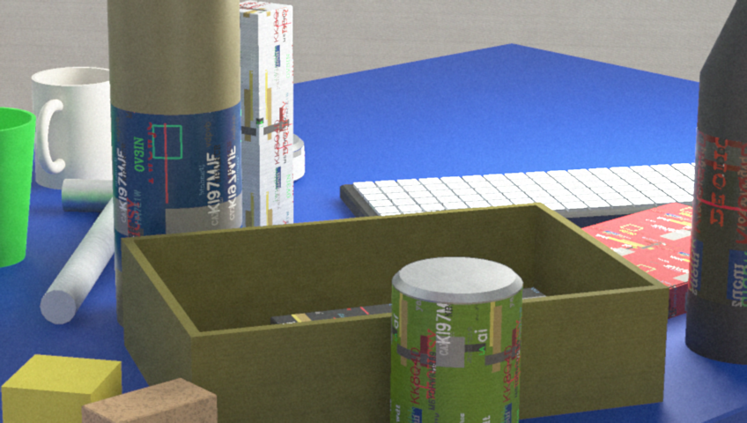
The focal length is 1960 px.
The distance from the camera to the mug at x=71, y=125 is 5.4 feet.
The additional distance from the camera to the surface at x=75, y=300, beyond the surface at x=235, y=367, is 0.7 feet.
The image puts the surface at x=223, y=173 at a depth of 4.3 feet.
